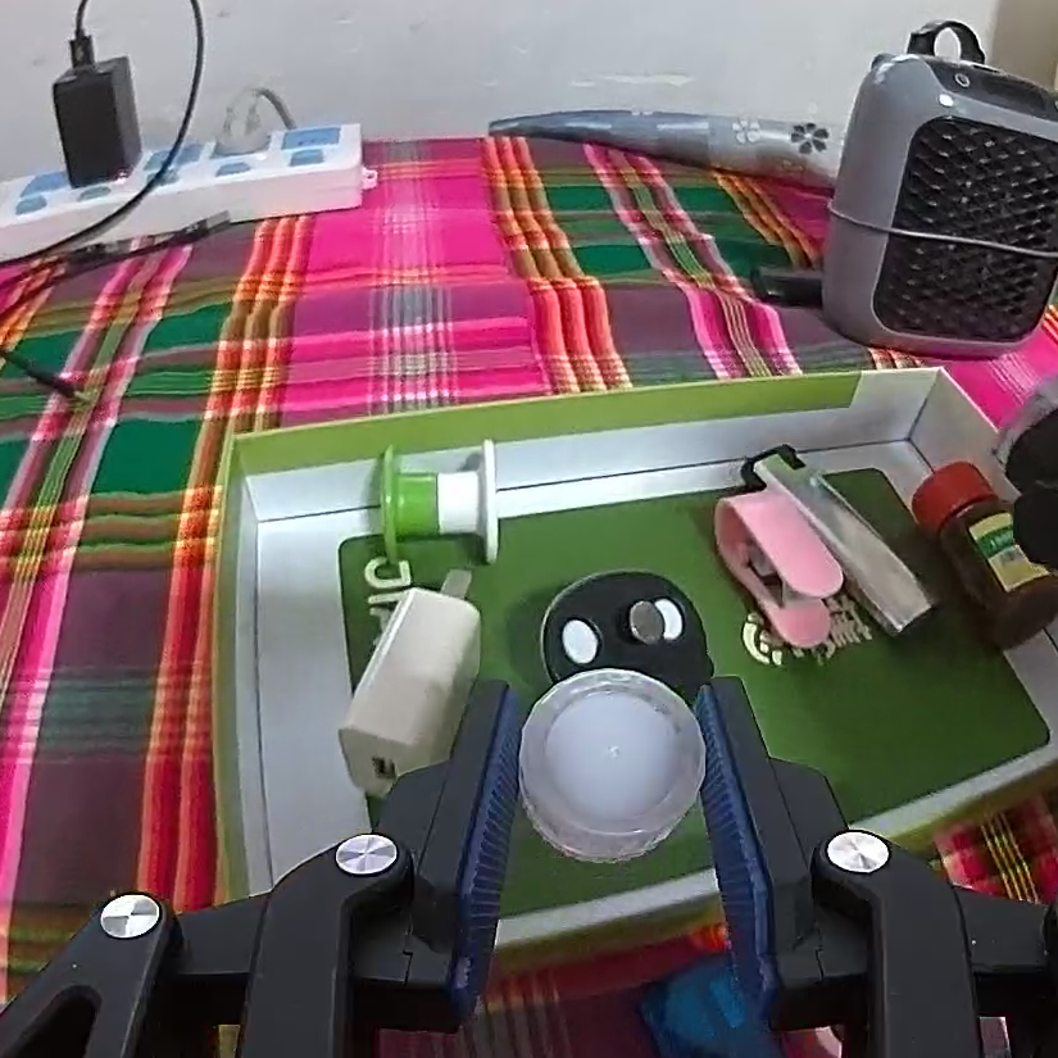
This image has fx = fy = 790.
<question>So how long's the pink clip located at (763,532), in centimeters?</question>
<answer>4.6 cm.</answer>
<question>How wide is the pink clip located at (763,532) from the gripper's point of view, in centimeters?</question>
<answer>2.5 cm.</answer>
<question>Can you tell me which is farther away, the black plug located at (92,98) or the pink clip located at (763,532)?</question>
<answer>The black plug.</answer>
